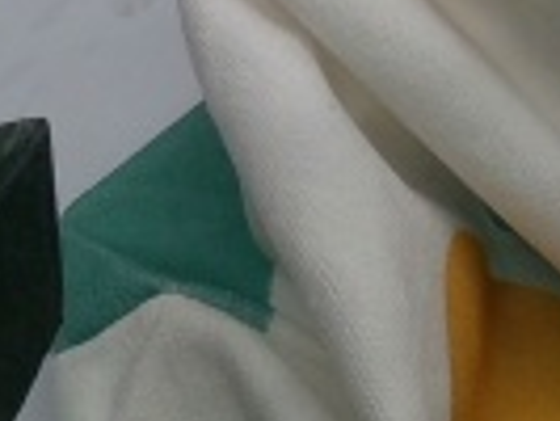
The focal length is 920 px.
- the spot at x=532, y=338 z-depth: 6.4 inches.
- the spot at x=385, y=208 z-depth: 5.4 inches.
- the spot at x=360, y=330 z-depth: 4.8 inches.
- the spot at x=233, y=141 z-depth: 5.7 inches.
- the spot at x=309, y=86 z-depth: 5.7 inches.
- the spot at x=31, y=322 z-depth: 3.7 inches.
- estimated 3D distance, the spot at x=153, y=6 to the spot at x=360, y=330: 5.5 inches.
